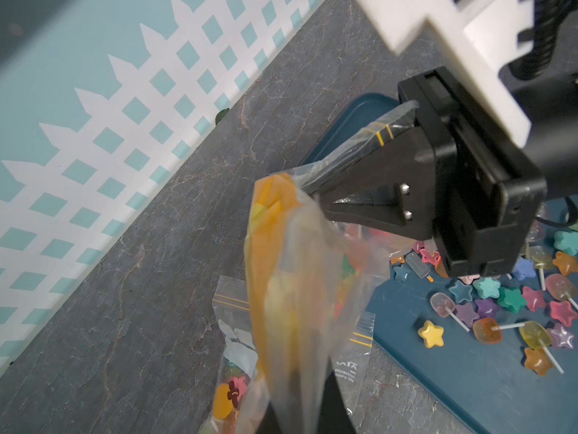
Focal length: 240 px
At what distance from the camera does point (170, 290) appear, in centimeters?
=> The camera is 37.5 cm from point (170, 290).
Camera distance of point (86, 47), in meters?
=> Around 0.329 m.
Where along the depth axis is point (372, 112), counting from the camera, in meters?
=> 0.366 m, roughly.
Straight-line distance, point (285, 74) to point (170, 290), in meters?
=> They're about 0.406 m apart.
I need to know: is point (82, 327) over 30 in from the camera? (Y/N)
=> N.
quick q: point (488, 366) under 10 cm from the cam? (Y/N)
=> N.
